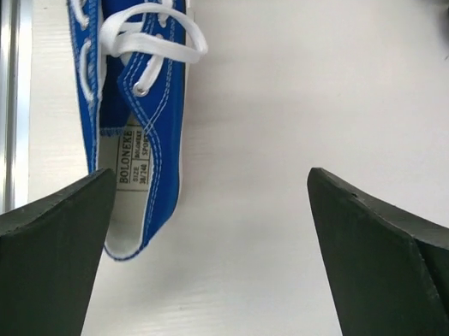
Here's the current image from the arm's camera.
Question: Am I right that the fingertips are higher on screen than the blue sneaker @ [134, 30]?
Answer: No.

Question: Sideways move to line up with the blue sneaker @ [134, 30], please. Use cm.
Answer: 4.5 centimetres left.

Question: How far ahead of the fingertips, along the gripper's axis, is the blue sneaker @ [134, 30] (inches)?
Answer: 3.6 inches.

